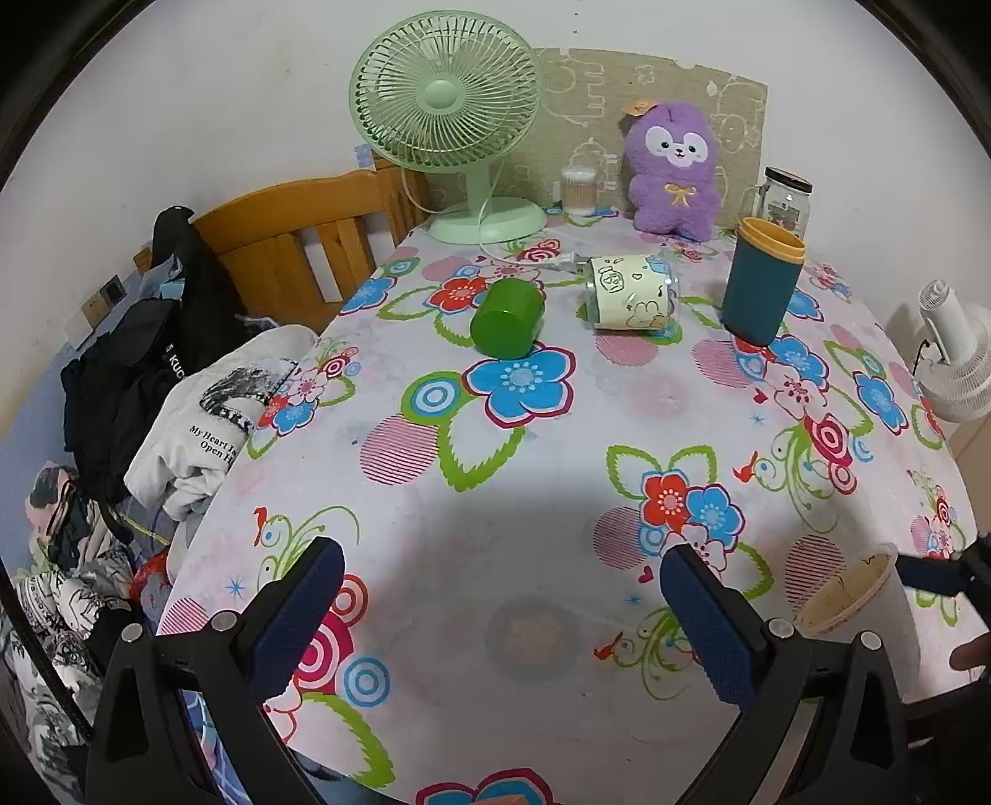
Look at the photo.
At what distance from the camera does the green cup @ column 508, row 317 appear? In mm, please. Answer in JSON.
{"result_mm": 270}
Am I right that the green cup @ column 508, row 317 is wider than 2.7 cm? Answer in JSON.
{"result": true}
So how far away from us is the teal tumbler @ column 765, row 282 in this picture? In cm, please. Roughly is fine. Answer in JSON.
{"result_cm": 25}
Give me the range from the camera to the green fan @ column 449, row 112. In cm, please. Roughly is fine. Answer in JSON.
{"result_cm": 29}
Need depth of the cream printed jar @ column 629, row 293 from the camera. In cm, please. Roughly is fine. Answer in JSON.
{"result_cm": 27}
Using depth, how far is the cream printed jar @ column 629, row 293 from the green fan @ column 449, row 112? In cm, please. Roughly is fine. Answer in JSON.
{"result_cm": 28}
